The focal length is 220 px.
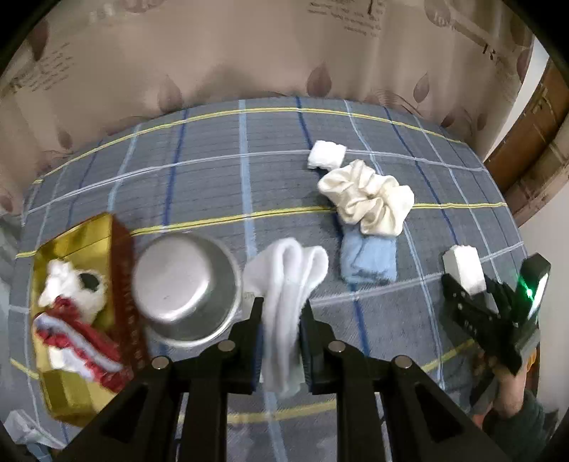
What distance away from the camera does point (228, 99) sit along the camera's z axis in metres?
0.339

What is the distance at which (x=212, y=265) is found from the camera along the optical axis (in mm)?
192

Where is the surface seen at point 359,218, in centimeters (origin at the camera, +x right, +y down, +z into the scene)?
(8.1, -2.8, 21.5)

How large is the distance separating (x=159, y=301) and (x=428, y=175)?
0.452 m

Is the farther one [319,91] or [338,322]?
[319,91]

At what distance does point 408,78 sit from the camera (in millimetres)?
317

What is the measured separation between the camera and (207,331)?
0.193m

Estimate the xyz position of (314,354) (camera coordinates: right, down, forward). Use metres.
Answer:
(0.012, 0.039, 0.070)

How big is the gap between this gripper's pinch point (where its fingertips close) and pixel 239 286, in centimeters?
9.9

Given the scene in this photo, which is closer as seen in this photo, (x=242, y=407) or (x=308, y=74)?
(x=242, y=407)

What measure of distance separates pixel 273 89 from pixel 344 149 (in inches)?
7.72

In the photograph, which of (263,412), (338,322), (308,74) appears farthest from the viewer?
(308,74)

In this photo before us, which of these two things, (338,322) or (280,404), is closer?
(280,404)

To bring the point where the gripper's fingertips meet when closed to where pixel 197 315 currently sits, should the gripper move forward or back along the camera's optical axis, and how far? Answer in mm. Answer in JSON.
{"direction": "forward", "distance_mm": 45}

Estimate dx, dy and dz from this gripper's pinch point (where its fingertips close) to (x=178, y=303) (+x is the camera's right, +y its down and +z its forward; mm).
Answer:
(-89, 16, 40)

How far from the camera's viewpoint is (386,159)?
1.062 feet

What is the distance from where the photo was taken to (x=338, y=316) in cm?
21.2

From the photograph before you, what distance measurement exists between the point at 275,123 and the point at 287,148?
66 millimetres

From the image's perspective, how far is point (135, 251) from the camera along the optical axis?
22.8 cm

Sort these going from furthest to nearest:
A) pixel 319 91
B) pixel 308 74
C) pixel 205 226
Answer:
pixel 319 91
pixel 308 74
pixel 205 226

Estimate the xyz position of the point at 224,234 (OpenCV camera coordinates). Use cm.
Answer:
(-6.5, -1.2, 24.5)

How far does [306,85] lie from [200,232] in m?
0.346

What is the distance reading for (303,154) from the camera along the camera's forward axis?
308mm

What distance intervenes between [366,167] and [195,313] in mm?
227

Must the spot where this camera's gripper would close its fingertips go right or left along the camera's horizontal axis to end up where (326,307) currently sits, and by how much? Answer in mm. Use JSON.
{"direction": "right", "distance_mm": 47}

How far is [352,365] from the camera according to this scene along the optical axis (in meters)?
0.061

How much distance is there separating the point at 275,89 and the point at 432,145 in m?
0.368
